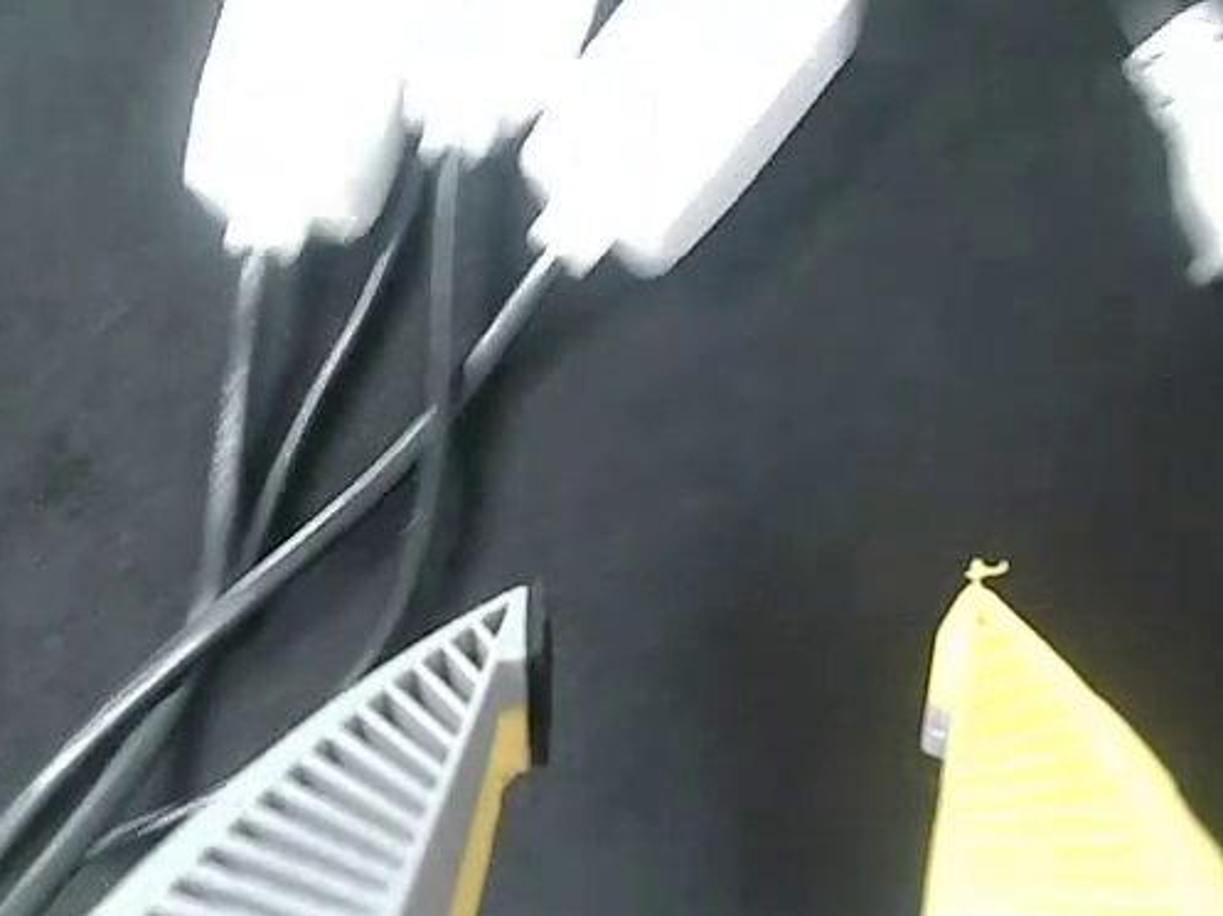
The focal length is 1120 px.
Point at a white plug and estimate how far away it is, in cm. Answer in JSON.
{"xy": [294, 134], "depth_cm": 17.9}
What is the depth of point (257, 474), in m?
0.183
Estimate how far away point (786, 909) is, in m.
0.158
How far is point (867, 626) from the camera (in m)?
0.167
